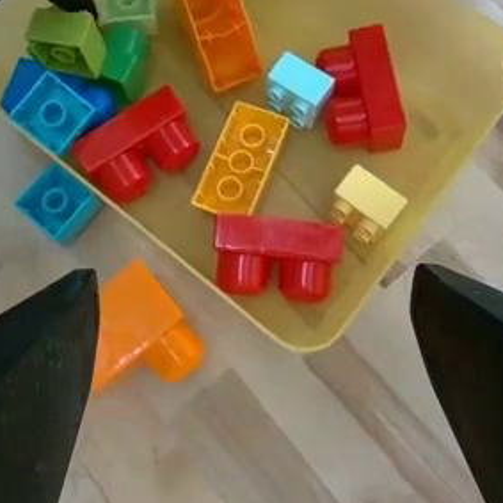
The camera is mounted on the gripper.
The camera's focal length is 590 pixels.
Question: To tow the blue block located at 57,205 over to the orange block located at 143,327, which way should the robot drag it, left or right?
Answer: right

Question: If the orange block located at 143,327 and the blue block located at 57,205 were packed in a box in reverse order from how the photo shows them, which side would the blue block located at 57,205 be on, left or right?
Answer: right

Question: Which of the blue block located at 57,205 or the orange block located at 143,327 would a wiper moving upward from the image's bottom border reach sooner?
Answer: the orange block

